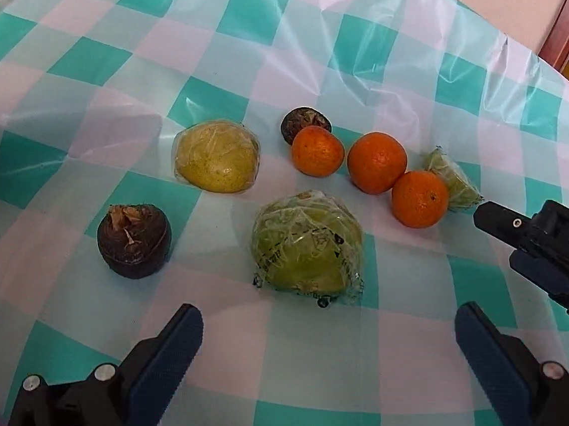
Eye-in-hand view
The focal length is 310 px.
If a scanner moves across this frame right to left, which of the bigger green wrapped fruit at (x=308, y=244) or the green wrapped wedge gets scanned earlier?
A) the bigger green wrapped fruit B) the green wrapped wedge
B
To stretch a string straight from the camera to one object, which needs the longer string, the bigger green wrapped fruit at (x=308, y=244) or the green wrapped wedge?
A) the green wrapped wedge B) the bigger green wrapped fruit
A
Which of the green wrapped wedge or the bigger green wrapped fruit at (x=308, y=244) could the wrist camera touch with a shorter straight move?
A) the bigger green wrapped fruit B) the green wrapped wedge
A
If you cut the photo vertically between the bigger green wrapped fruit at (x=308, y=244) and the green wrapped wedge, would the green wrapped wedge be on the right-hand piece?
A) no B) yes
B
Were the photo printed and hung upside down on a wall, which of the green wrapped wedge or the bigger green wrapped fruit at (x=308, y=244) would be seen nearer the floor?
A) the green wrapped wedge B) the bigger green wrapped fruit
A
